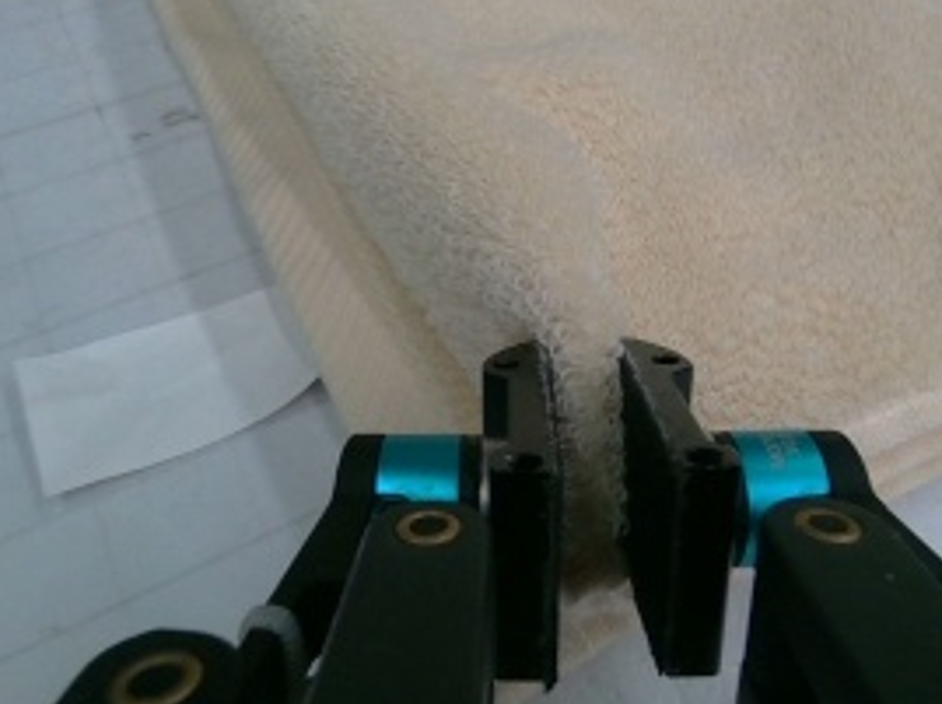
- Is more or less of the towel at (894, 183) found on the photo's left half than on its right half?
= less
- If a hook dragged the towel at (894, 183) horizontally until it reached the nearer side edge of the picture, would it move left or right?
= right
